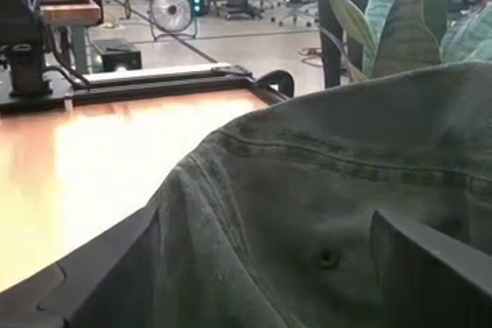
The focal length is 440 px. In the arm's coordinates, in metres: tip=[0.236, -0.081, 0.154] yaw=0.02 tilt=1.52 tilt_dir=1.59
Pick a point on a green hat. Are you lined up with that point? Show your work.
Green hat: pixel (401, 178)
Going straight down, the gripper lands: below the picture
Gap right in the picture ≈ 0.058 m
Gap up in the picture ≈ 0.059 m
Picture right, in the arm's axes = (cos(yaw), sin(yaw)) = (cos(0.02), sin(0.02)) = (1.000, 0.020)
Picture up, in the arm's axes = (-sin(yaw), cos(yaw)) = (-0.020, 1.000)
Move = gap right × picture right + gap up × picture up = 0.058 × (1.000, 0.020) + 0.059 × (-0.020, 1.000) = (0.057, 0.060) m
New position = tip + move = (0.236, -0.081) + (0.057, 0.060) = (0.293, -0.021) m
Length of the move = √(0.057² + 0.060²) = 0.083 m
Lined up (within 0.02 m)? 0.083 ≥ 0.02, so no
